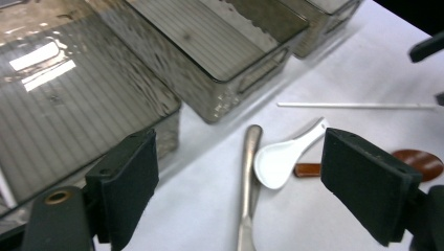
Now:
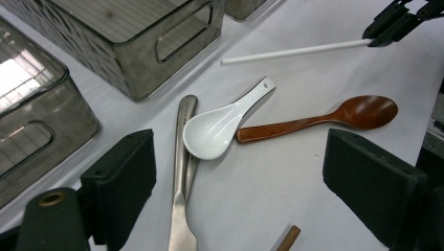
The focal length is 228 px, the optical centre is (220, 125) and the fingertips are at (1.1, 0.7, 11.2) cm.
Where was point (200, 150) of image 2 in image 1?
[266, 179]
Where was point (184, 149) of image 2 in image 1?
[252, 175]
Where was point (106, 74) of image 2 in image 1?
[187, 96]
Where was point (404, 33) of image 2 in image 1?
out of view
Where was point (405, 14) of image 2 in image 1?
out of view
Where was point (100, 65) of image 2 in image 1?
[185, 88]
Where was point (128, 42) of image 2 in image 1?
[228, 81]
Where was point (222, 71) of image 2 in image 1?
[283, 105]
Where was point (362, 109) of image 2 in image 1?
[411, 162]
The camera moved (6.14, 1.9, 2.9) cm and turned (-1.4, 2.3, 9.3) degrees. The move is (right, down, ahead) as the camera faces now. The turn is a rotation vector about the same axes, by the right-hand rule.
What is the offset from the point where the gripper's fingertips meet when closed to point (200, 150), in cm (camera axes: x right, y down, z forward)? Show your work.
Same point in image 1: (266, 179)
Lens distortion: small
With the camera's turn undone = (266, 179) rotated by (1.4, -2.3, -9.3) degrees = (264, 165)
Parallax in x = 264 - 200 = 64 px
Pixels from centre = 264 - 220 = 44 px
Depth = (focal length · move right - pixels from centre · move ahead) / parallax = (228 · 6.14 - 44 · 2.9) / 64 = (1399.92 - 127.6) / 64 = 1272.32 / 64 = 19.9 cm
Right of the camera = (x - centre x) · depth / focal length = (200 - 220) · 19.9 / 228 = -1.7 cm
Down from the camera = (y - centre y) · depth / focal length = (150 - 125) · 19.9 / 228 = 2.2 cm
From the fingertips = (right, down, depth) - fingertips = (-1.7, 2.2, 19.9) - (1.1, 0.7, 11.2) = (-2.8, 1.5, 8.7) cm
Between the fingers? no
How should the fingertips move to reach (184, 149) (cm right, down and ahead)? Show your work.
Same point in image 1: (252, 175)
Lens distortion: small
With the camera's turn undone = (252, 175) rotated by (1.4, -2.3, -9.3) degrees = (250, 164)
Parallax in x = 250 - 184 = 66 px
Pixels from centre = 250 - 220 = 30 px
Depth = (focal length · move right - pixels from centre · move ahead) / parallax = (228 · 6.14 - 30 · 2.9) / 66 = (1399.92 - 87) / 66 = 1312.92 / 66 = 19.9 cm
Right of the camera = (x - centre x) · depth / focal length = (184 - 220) · 19.9 / 228 = -3.1 cm
Down from the camera = (y - centre y) · depth / focal length = (149 - 125) · 19.9 / 228 = 2.1 cm
From the fingertips = (right, down, depth) - fingertips = (-3.1, 2.1, 19.9) - (1.1, 0.7, 11.2) = (-4.2, 1.4, 8.7) cm
Between the fingers? no
